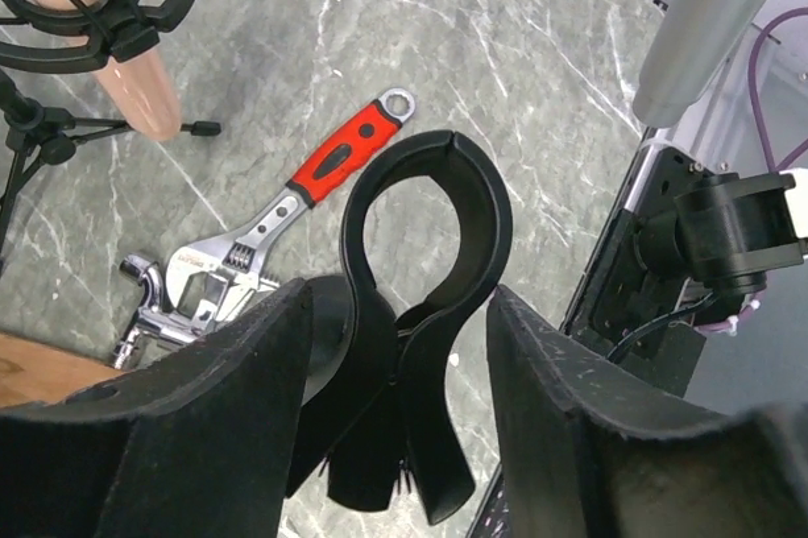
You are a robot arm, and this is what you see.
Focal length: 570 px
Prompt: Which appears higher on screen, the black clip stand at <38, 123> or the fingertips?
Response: the black clip stand at <38, 123>

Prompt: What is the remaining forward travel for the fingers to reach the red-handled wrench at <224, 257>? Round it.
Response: roughly 17 centimeters

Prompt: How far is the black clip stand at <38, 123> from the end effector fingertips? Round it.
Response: roughly 34 centimeters

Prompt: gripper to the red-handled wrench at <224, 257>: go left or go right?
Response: left

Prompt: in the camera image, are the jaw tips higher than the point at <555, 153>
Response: no

